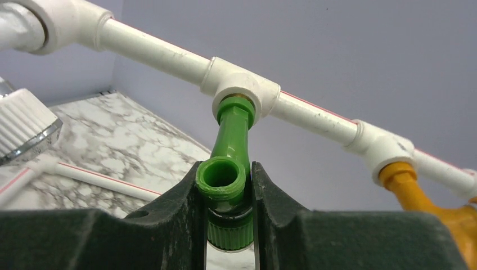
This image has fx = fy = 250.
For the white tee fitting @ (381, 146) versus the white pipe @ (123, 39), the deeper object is the white tee fitting.
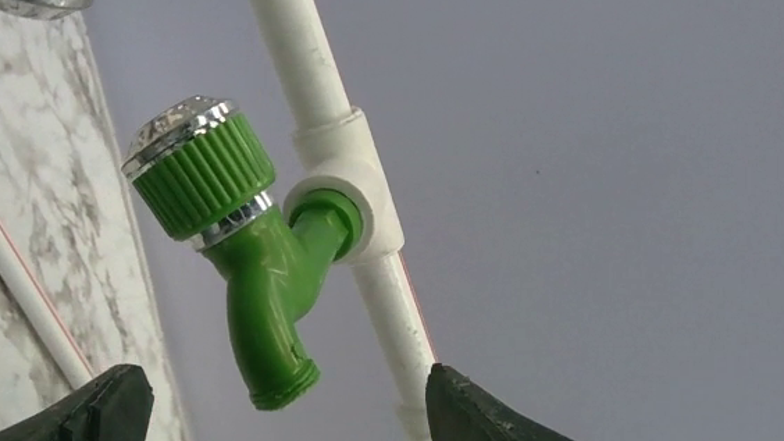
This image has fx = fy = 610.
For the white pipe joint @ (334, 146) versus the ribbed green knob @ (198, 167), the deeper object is the white pipe joint.
